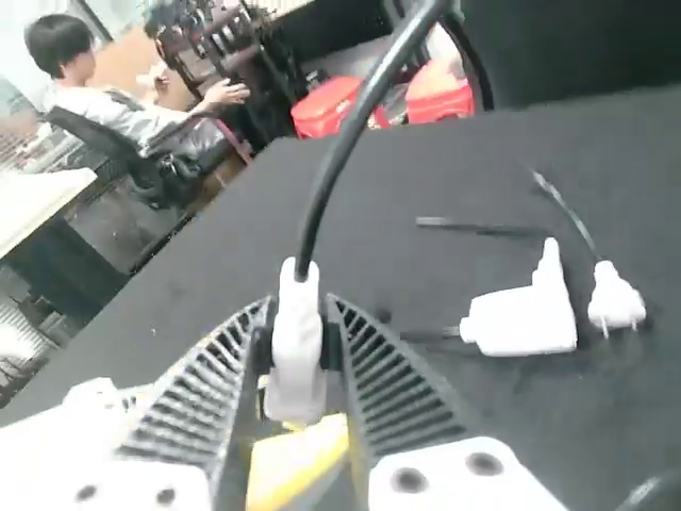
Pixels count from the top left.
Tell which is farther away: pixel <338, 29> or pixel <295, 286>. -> pixel <338, 29>
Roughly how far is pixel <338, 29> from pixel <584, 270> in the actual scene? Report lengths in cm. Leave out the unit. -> 201.6
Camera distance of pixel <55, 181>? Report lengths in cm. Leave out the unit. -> 126.2
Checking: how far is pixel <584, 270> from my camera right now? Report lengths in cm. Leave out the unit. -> 28.6
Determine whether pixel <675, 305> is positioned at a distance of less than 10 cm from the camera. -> No.
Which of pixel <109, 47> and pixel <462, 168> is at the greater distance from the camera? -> pixel <109, 47>
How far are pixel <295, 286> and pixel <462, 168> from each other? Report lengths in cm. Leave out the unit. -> 34.6
